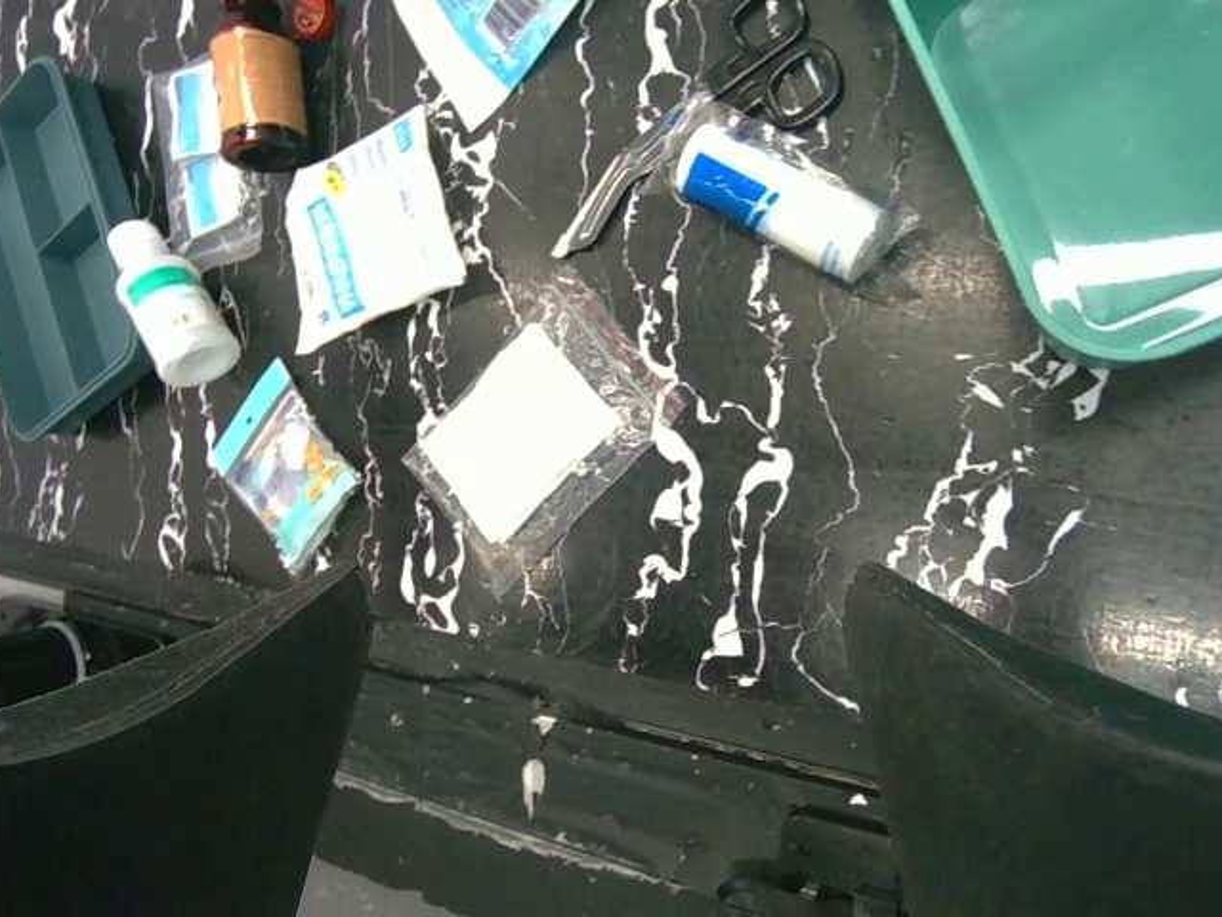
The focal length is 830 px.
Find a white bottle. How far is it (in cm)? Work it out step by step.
Pixel: (193, 348)
Edges: (130, 223), (210, 382)
Apparent size = sqrt((210 - 130)^2 + (382 - 223)^2) = 178 px
Actual size ≈ 10.6 cm
Distance from the camera = focal length * actual size / apparent size = 830 * 10.6 / 178 = 49.4 cm
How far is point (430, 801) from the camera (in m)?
0.443
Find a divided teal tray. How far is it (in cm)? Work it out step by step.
Pixel: (37, 195)
Edges: (6, 92), (97, 410)
Apparent size = sqrt((97 - 6)^2 + (410 - 92)^2) = 331 px
Actual size ≈ 22.5 cm
Distance from the camera = focal length * actual size / apparent size = 830 * 22.5 / 331 = 56.4 cm
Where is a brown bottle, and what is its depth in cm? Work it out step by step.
Pixel: (260, 119)
Edges: (218, 89), (300, 81)
Apparent size = sqrt((300 - 218)^2 + (89 - 81)^2) = 82 px
Actual size ≈ 4.1 cm
Distance from the camera = focal length * actual size / apparent size = 830 * 4.1 / 82 = 41.5 cm
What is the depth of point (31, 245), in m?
0.585
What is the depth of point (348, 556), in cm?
45.9
